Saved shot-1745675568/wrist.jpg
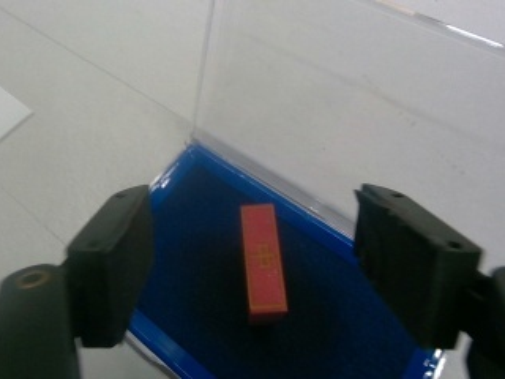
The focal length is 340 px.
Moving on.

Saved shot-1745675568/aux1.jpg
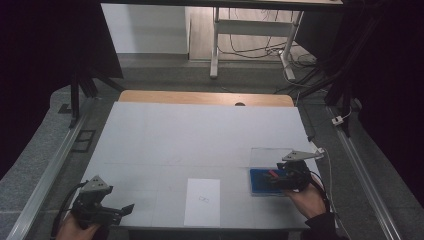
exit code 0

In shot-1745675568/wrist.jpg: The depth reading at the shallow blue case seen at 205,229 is 14.9 cm.
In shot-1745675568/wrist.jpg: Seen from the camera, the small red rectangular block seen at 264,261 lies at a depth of 11.1 cm.
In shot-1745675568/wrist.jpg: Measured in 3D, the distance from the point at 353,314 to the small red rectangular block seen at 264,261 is 4.9 cm.
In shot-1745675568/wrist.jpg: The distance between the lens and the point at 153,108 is 19.7 cm.
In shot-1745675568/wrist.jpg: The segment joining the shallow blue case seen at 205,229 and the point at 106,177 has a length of 6.8 cm.
